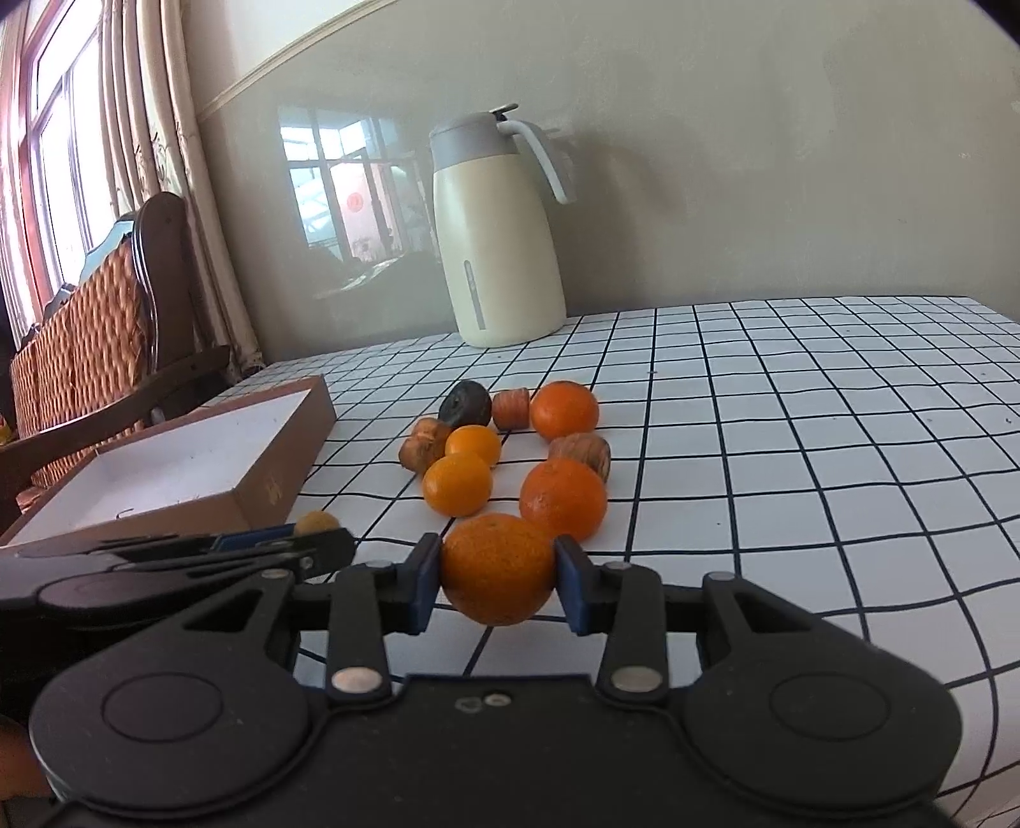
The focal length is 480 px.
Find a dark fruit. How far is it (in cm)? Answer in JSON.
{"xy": [469, 404], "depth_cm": 32.4}
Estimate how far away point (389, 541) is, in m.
0.244
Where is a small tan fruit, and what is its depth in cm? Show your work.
Pixel: (590, 449)
Edges: (557, 438), (610, 463)
Apparent span = √((610 − 557)² + (463 − 438)²) = 59 px
Real span ≈ 3.0 cm
Depth = focal length × real span ÷ apparent span = 480 × 3.0 ÷ 59 = 24.4 cm
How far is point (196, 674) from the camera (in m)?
0.049
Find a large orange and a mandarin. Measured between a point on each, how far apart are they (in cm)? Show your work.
Large orange: at (497, 564), depth ≈ 11.7 cm
Mandarin: at (565, 406), depth ≈ 28.7 cm
Offset across the image ≈ 6.3 cm
Depth offset = 28.7 − 11.7 = 17.0 cm
Total distance = √(offset across the image² + depth offset²) = √(6.3² + 17.0²) = 18.1 cm
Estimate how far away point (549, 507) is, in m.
0.202
